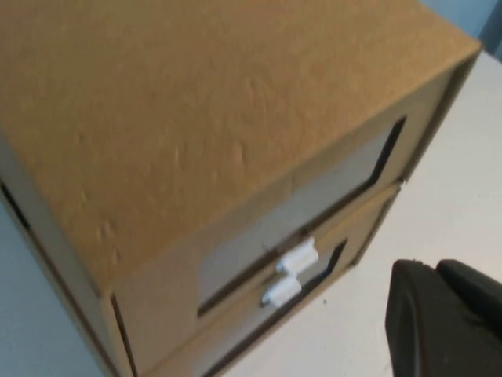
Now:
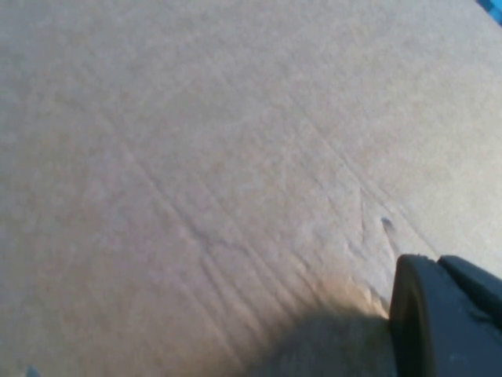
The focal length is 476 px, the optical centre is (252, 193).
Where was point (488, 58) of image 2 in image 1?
out of view
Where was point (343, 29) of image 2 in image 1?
out of view
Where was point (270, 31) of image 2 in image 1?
out of view
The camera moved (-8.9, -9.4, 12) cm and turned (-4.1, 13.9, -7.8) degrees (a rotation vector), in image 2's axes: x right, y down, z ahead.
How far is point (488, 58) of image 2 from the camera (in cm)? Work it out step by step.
Same point in image 1: out of view, so can't triangulate
Depth ≈ 15.6 cm
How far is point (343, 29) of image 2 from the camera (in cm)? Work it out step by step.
Same point in image 1: out of view, so can't triangulate
Depth ≈ 13.1 cm
